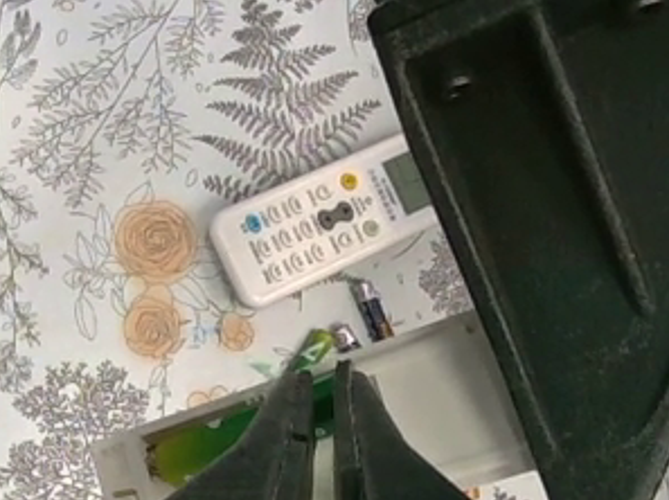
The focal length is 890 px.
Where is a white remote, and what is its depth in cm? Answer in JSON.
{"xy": [289, 237], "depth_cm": 41.7}
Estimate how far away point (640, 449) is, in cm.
13.3
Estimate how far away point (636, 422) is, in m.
0.133
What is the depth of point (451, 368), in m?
0.150
